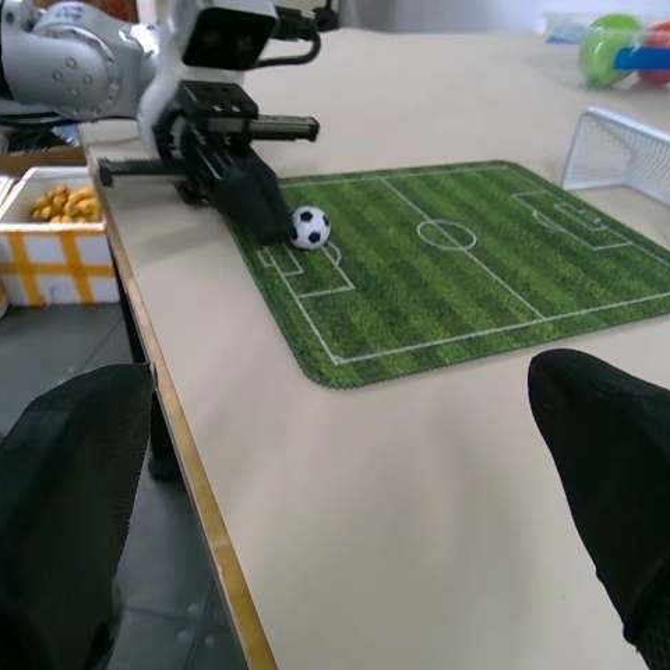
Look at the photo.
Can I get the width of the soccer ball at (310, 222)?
1.9 centimetres
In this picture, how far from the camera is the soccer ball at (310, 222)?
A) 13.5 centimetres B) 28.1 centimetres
B)
